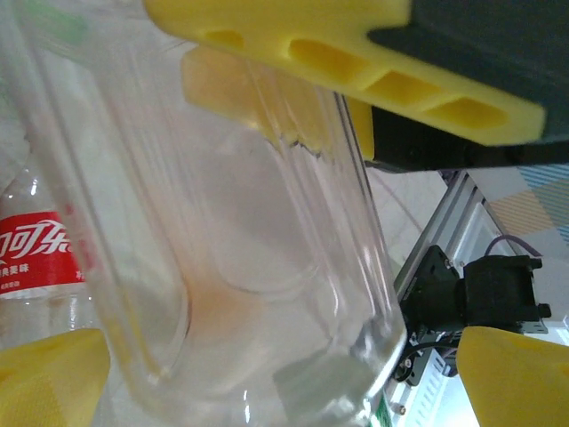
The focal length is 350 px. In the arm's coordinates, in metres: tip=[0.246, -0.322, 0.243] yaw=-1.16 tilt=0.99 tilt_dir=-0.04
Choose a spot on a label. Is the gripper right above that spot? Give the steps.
Label: pixel (36, 253)
Going straight down, the gripper lands at: (122, 356)
Offset right in the image: about -0.067 m
Offset up in the image: about 0.055 m
Image right, in the arm's axes = (cos(yaw), sin(yaw)) = (cos(-1.16), sin(-1.16)) = (0.399, -0.917)
Image up, in the arm's axes = (-sin(yaw), cos(yaw)) = (0.917, 0.399)
Move = offset right * image right + offset up * image up = -0.067 * (0.399, -0.917) + 0.055 * (0.917, 0.399) = (0.024, 0.083) m
Goal = tip + move = (0.246, -0.322) + (0.024, 0.083) = (0.270, -0.239) m
Distance to move = sqrt(0.024^2 + 0.083^2) = 0.086 m
Lined up (within 0.02 m)? 0.086 >= 0.02, so no
